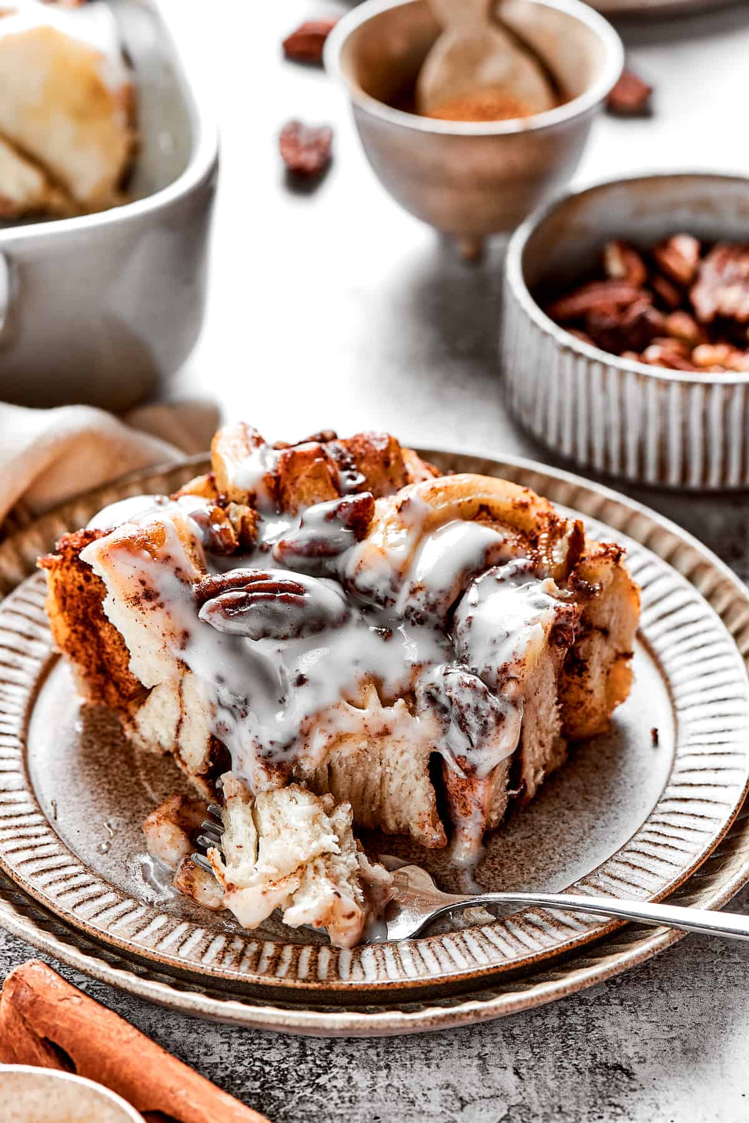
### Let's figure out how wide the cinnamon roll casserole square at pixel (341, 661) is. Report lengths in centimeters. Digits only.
13.2

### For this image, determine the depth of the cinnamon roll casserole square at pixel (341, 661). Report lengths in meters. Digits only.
0.473

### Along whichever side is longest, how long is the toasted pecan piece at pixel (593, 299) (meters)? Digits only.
0.030

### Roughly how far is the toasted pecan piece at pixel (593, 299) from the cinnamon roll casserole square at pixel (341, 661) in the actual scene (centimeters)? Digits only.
21.5

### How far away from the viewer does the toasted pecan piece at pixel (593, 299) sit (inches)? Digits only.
25.3

